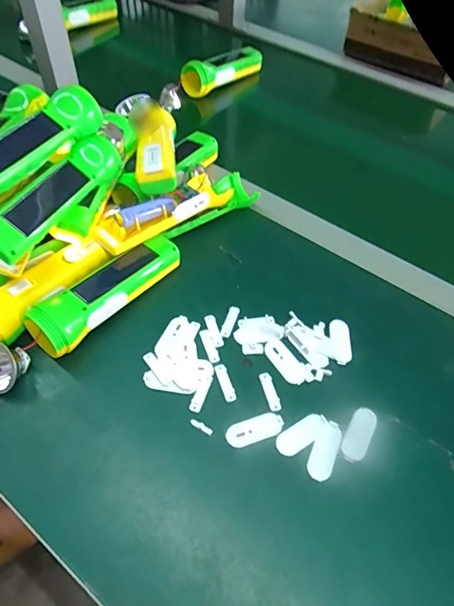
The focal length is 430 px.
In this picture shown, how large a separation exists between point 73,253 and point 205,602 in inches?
12.82

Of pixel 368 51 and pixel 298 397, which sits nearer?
pixel 298 397

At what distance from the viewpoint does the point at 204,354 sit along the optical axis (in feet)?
1.34

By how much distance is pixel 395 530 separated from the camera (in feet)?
1.06

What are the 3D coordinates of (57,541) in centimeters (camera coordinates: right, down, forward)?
(-12.3, 17.4, 31.3)

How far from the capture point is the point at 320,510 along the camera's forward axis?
332 mm

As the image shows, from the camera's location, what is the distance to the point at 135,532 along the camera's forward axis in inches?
12.52

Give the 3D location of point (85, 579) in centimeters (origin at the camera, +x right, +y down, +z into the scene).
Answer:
(-9.9, 19.5, 30.2)

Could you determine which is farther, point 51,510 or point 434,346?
point 434,346

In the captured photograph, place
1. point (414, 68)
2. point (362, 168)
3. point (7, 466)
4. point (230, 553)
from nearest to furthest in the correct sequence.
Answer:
point (230, 553) < point (7, 466) < point (414, 68) < point (362, 168)

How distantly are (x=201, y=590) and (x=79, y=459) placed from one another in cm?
13.5

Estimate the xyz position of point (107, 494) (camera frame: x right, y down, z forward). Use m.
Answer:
(-0.093, 0.148, 0.332)

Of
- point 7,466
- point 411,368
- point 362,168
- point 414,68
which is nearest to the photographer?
point 7,466

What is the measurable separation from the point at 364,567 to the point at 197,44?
1.24 meters

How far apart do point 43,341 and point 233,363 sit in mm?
174

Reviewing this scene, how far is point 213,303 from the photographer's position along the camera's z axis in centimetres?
44.7

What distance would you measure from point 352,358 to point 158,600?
0.25 metres

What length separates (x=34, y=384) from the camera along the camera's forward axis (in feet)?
1.29

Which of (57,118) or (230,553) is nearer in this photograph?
(230,553)

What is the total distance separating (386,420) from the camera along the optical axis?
0.38 meters

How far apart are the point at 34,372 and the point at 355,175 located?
2.784 ft

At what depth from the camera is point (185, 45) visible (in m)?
1.15

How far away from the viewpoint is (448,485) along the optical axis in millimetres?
348
